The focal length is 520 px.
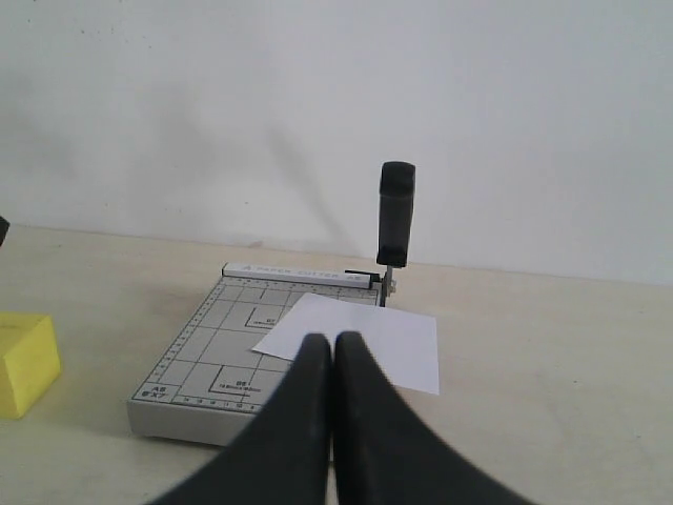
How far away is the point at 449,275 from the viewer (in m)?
0.68

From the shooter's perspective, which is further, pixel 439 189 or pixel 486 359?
pixel 439 189

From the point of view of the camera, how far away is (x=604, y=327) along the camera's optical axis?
1.864ft

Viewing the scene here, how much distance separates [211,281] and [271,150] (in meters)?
0.19

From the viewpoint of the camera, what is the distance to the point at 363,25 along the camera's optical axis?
604mm

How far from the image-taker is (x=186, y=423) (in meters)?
0.39

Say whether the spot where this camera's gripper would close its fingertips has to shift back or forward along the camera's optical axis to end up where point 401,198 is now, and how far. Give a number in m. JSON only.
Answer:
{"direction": "forward", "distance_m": 0.145}

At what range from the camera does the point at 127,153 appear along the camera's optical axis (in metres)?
0.72

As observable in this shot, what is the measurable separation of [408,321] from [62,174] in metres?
0.55

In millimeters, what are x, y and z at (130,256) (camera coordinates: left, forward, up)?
(277, 706, -34)

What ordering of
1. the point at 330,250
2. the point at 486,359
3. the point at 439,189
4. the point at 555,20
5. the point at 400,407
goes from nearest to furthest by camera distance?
1. the point at 400,407
2. the point at 486,359
3. the point at 555,20
4. the point at 439,189
5. the point at 330,250

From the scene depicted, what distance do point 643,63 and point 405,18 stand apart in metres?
0.26

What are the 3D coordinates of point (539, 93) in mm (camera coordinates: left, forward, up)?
(-235, 599, 158)

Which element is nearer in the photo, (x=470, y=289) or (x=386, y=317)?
(x=386, y=317)

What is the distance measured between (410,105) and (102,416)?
46.0 centimetres

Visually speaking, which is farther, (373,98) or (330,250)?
(330,250)

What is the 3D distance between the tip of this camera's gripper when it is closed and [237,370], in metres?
0.32

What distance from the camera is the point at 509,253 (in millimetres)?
679

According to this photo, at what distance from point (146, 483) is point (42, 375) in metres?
0.15

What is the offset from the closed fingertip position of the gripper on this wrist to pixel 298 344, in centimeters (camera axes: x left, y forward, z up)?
(3.2, 33.8, -6.9)

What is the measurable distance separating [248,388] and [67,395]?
16.9 centimetres

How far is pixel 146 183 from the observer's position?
732 millimetres

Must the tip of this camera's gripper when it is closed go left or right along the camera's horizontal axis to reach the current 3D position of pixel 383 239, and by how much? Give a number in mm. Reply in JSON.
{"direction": "right", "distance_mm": 31}

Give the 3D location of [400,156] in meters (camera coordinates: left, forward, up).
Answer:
(-0.082, 0.655, 0.094)

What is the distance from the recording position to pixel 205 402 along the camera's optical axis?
388mm

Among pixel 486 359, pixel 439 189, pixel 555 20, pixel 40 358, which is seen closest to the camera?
pixel 40 358

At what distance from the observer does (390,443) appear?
0.241 feet
